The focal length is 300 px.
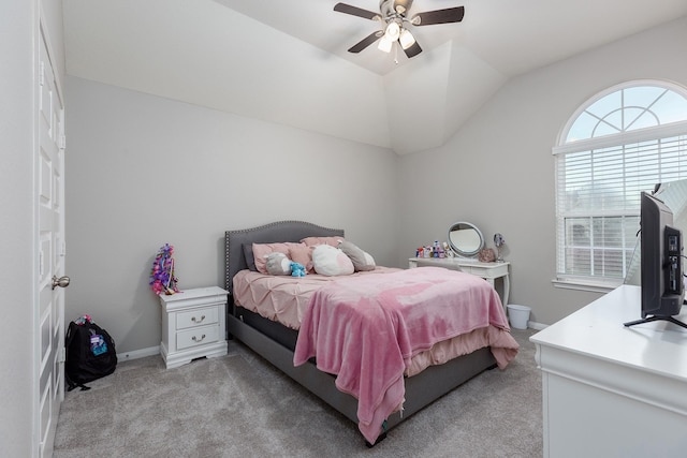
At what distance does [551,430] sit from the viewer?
3.20 ft

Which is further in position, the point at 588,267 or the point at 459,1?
the point at 588,267

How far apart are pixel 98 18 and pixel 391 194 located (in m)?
4.08

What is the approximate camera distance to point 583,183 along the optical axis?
3.33 metres

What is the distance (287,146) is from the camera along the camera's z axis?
4004 mm

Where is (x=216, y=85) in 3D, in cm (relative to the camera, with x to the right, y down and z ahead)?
(-133, -150, 319)

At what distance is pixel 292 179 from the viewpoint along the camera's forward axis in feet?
13.3

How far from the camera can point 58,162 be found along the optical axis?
2.14 m

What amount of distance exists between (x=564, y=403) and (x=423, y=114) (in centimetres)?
384

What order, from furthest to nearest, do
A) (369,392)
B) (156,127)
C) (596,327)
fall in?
(156,127) > (369,392) > (596,327)

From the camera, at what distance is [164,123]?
122 inches

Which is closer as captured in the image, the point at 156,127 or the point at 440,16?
the point at 440,16

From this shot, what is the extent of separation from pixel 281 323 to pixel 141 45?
2698mm

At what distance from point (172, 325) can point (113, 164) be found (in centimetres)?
159

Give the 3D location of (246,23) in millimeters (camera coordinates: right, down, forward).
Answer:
(-881, -1870, 2766)

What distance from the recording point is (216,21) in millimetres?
2668

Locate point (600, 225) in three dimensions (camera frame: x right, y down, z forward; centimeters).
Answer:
(273, -3, 324)

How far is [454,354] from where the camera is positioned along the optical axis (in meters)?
2.12

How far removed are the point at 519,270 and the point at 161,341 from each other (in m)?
4.07

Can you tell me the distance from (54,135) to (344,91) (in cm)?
291

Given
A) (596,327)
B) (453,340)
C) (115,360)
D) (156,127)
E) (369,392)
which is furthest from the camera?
(156,127)

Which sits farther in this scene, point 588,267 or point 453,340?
point 588,267

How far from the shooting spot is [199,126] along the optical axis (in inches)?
130
